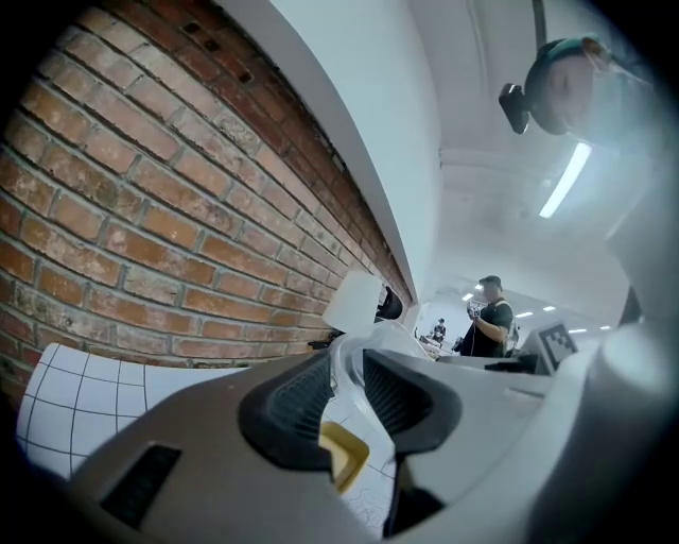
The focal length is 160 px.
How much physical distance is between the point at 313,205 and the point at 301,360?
0.47 m

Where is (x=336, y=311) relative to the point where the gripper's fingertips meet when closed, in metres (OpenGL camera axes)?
(-0.022, -0.054, -0.315)

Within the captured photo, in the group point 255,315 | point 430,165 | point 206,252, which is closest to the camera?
point 206,252

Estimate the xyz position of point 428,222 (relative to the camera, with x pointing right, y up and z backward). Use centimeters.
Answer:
(83.6, 48.3, -141.6)

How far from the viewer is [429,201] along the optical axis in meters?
1.27

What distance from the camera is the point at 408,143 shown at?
23.75 inches

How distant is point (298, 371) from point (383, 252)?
1.01 meters

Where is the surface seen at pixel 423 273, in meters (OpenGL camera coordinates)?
(1.064, -0.018, -1.957)

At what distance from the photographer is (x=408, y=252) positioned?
1.00m

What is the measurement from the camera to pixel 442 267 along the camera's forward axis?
2.69 m

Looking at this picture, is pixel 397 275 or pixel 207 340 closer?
pixel 207 340

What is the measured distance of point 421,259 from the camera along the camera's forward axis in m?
1.55

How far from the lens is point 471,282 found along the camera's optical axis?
246.2cm

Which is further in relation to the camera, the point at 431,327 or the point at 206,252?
the point at 431,327

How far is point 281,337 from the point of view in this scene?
0.49 metres

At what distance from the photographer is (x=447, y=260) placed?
2.67 meters

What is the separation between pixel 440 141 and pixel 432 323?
16.541ft

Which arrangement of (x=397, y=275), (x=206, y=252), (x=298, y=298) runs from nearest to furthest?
(x=206, y=252)
(x=298, y=298)
(x=397, y=275)

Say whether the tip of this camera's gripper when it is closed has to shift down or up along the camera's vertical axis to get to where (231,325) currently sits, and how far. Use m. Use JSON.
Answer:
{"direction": "down", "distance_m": 0.081}

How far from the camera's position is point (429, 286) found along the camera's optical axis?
274.7 cm

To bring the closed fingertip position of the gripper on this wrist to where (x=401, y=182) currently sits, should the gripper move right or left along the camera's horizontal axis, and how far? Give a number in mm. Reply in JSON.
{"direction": "right", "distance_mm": 250}

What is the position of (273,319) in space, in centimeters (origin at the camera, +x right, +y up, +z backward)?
(-20.8, -14.2, -45.3)

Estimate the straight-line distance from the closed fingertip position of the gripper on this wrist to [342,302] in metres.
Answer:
0.33

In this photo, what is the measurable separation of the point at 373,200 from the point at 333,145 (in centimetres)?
25.9

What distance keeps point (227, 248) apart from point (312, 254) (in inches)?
10.48

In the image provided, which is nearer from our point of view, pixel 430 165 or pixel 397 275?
pixel 430 165

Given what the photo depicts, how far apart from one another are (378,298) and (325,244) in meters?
0.26
